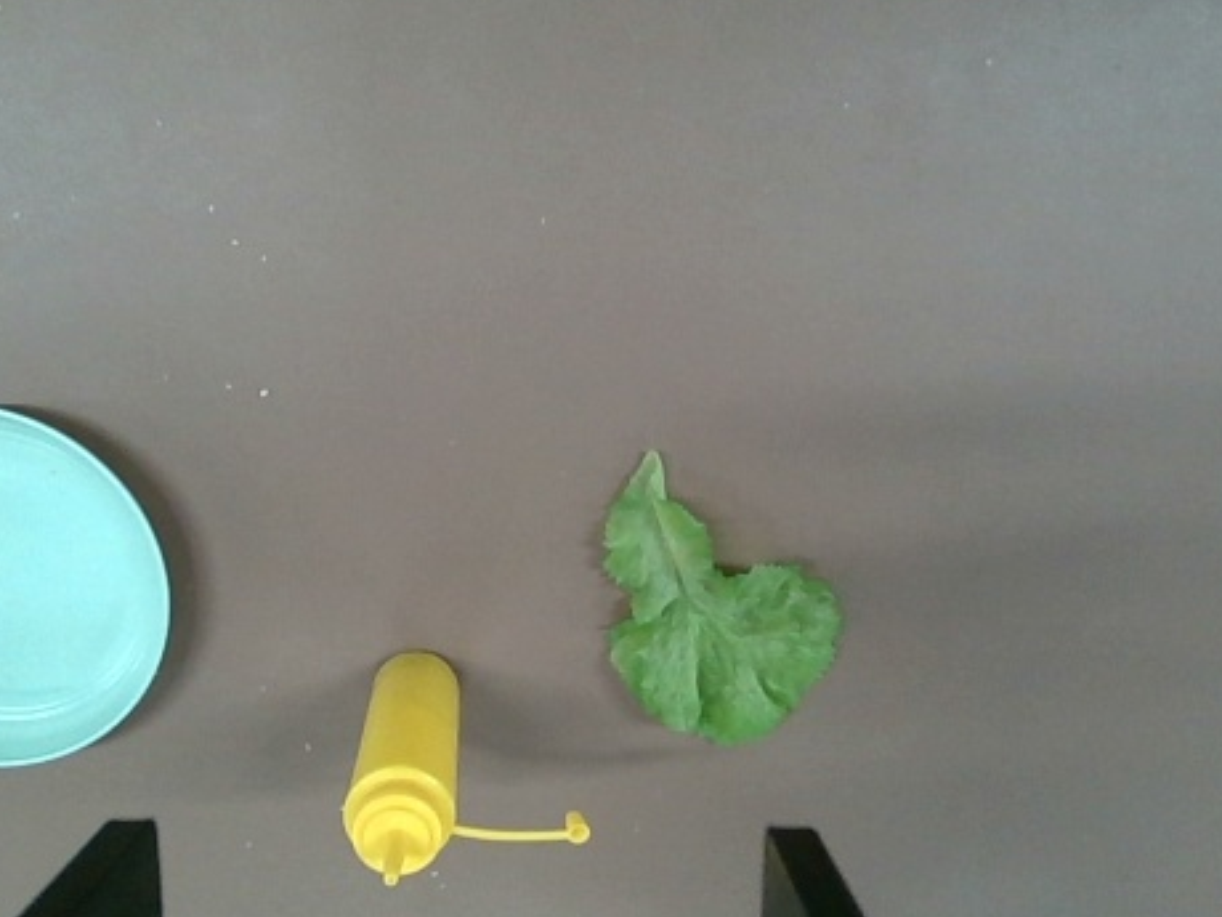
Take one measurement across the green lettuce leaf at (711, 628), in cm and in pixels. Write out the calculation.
Actual size ≈ 14.0 cm
Edges: (604, 546), (800, 696)
Size in the image = sqrt((800 - 604)^2 + (696 - 546)^2) = 247 px
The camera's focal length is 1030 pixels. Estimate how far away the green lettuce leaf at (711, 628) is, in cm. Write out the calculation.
Depth = focal length * actual size / size in the image = 1030 * 14.0 / 247 = 58.4 cm
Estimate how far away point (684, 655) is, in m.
0.555
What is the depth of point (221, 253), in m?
0.517
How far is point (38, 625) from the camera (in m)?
0.557
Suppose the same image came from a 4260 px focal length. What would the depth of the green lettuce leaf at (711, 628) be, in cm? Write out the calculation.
Depth = focal length * actual size / size in the image = 4260 * 14.0 / 247 = 241.5 cm
